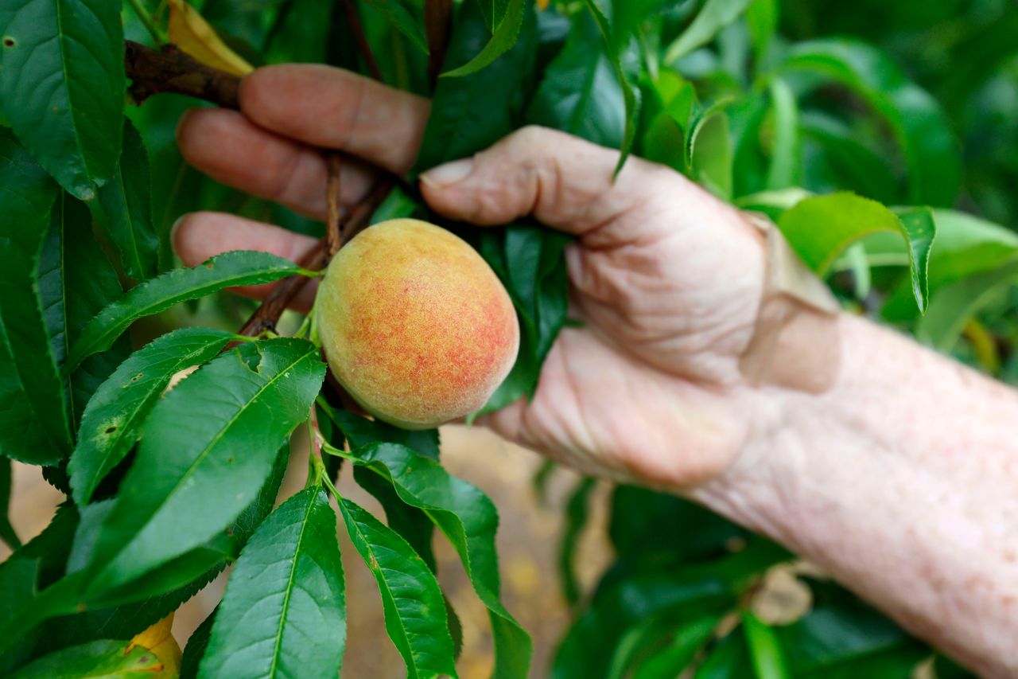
I want to know how far the green leaf located at (206, 454) is from the camera. In millimetres, please. Digits only.
=> 256
I want to know how far the ripe peach located at (415, 323) is from the camera. In millimetres, please. Digits only.
=> 322
I want to know how far the point at (402, 575) is from the camera. In millimetres, please. Digits only.
=> 291
I want to know how far the point at (457, 132) is from the camera. In millimetres, please. Digits only.
=> 376
I want to know how far the point at (26, 216) is from the camera. In millimetres, please. Digits only.
=> 285
